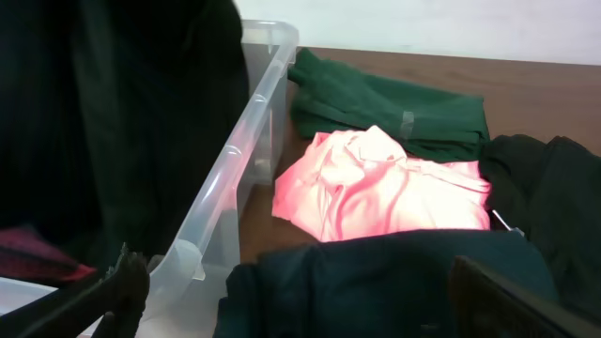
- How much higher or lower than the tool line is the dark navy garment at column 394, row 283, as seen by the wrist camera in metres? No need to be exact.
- 0.07m down.
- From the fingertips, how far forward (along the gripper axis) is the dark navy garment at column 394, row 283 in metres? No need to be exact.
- Around 0.07m.
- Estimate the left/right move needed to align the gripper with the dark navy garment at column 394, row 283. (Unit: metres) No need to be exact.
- 0.06m to the right.
